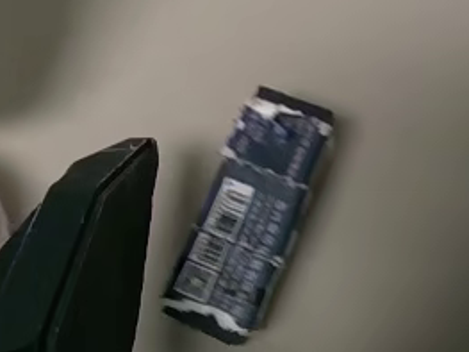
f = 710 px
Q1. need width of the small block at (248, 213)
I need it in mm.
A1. Somewhere near 17 mm.

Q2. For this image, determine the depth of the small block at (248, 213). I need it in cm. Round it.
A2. It's roughly 12 cm from the lens.

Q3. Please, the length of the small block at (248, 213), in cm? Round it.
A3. around 4 cm

